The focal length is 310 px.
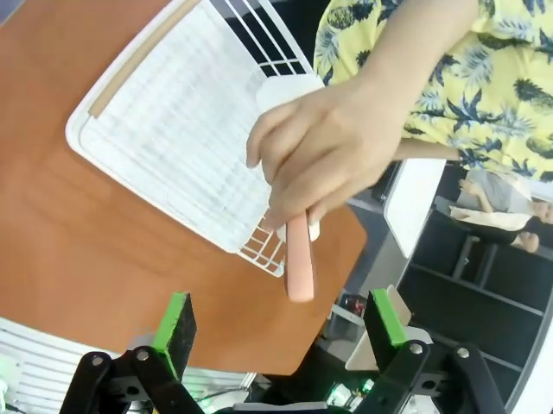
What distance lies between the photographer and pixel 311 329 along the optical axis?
102.2 cm

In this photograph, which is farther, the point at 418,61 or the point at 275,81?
the point at 275,81

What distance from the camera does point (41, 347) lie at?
44.2cm

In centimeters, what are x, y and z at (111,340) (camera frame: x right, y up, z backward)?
(-29.7, -23.3, -48.2)

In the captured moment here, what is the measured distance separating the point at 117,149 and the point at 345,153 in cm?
34.7

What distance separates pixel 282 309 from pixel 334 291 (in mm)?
290

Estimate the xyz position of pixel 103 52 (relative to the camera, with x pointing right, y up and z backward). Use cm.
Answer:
(-24.4, 22.6, -35.6)

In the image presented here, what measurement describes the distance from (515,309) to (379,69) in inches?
188.03

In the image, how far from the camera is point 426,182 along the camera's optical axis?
4.841 ft

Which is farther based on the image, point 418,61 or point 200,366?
point 200,366

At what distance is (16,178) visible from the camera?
0.315 metres

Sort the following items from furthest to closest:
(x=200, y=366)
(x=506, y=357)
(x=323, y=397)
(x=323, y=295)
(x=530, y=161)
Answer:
(x=506, y=357) > (x=323, y=397) > (x=323, y=295) > (x=200, y=366) > (x=530, y=161)

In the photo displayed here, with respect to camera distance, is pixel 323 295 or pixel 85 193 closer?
pixel 85 193

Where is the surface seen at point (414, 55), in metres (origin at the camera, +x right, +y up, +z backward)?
(0.137, 0.154, -0.262)

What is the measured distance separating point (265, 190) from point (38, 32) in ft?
1.738

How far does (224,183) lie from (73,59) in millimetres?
349

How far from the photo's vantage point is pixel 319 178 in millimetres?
236

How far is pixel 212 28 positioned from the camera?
0.470m

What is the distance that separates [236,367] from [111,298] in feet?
1.455

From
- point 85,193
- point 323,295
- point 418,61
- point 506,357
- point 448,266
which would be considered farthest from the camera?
point 448,266

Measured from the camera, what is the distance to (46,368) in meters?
0.453

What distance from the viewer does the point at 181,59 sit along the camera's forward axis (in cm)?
45.1

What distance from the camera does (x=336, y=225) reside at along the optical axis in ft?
3.098
